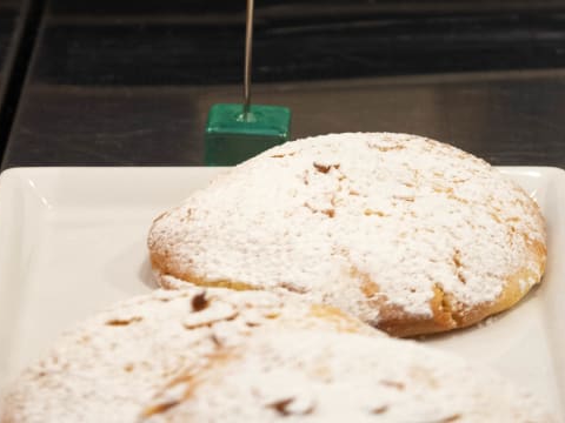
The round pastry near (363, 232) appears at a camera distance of 55.6 centimeters.
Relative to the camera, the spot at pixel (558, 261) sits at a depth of 58.0 centimeters.
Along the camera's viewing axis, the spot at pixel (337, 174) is 58.0 centimeters out.
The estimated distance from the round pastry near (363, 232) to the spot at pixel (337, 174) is 3.1 centimeters.
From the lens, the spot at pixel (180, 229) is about 57.1 centimeters away.
